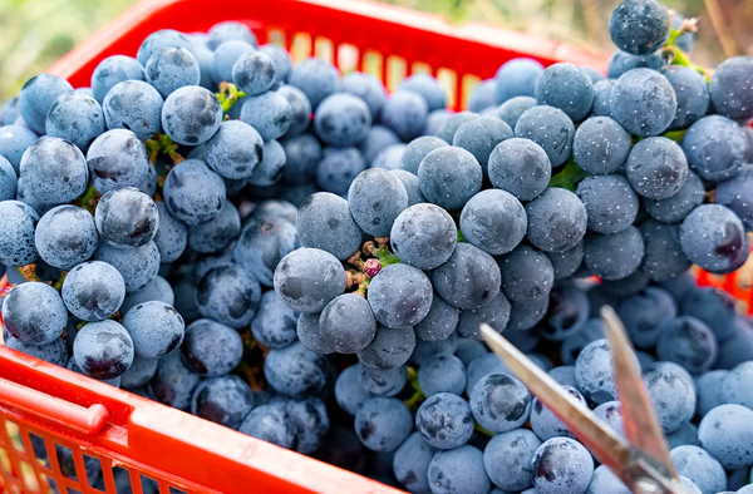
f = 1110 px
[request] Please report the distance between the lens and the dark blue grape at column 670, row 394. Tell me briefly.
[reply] Maybe 27.4 centimeters.
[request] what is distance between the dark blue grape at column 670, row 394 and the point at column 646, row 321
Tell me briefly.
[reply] Somewhere around 4.2 centimeters.
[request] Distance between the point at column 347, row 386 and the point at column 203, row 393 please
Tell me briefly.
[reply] Roughly 3.7 centimeters in a straight line.
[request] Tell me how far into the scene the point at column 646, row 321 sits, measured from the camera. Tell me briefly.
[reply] Roughly 31.3 centimeters from the viewpoint.
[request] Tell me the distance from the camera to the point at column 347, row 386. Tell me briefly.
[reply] I'd say 28.7 centimeters.
